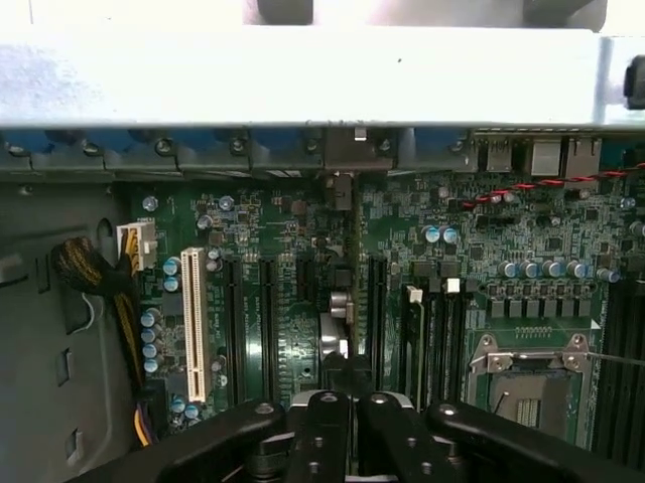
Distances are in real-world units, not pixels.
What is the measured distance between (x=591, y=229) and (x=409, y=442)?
20.6 centimetres

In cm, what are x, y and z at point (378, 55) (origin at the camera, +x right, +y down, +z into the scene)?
(1.0, -3.3, 6.9)

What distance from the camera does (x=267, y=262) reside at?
223mm

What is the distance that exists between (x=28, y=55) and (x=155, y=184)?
157 millimetres

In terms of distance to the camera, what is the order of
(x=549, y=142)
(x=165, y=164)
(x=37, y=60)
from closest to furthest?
(x=37, y=60)
(x=165, y=164)
(x=549, y=142)

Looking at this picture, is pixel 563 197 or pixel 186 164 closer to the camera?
pixel 186 164

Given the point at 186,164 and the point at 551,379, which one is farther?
the point at 551,379

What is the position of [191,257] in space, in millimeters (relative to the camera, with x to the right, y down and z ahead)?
(-69, 6, 211)

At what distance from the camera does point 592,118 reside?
0.237 ft

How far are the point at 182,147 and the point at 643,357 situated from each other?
0.284 meters

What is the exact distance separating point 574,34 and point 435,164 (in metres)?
0.048

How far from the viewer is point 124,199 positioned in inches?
8.66

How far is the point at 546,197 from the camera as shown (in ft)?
0.739

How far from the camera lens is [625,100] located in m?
0.072

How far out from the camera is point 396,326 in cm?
23.3

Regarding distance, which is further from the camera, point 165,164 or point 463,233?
point 463,233

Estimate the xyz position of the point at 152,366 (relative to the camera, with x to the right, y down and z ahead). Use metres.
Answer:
(-0.097, 0.069, 0.226)

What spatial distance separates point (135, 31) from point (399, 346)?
0.683ft

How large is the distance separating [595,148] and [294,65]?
188mm

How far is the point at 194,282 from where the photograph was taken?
21.3cm

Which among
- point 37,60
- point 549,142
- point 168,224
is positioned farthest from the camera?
point 168,224

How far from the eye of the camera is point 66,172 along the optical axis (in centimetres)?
11.7

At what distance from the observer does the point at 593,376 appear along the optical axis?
0.242m
